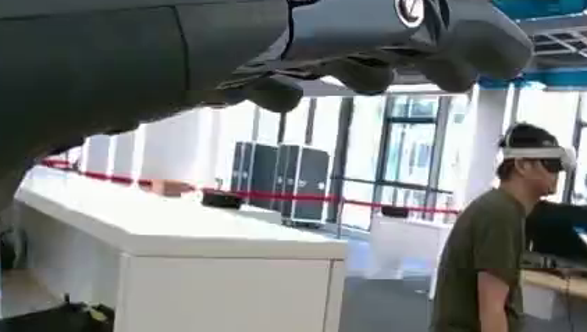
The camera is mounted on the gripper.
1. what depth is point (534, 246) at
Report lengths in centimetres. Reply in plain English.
The z-distance from the camera to point (534, 246) is 229.9 centimetres.
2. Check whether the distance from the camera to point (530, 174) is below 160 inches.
yes
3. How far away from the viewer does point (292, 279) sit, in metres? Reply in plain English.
Looking through the camera, point (292, 279) is about 0.495 metres away.
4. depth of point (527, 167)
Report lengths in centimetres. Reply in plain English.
The estimated depth of point (527, 167) from the camera is 176.4 centimetres.
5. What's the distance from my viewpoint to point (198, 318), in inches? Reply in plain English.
Measured from the camera, point (198, 318) is 18.0 inches away.
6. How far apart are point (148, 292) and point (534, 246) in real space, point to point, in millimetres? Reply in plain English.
distance from point (148, 292) to point (534, 246) is roughly 2162 millimetres
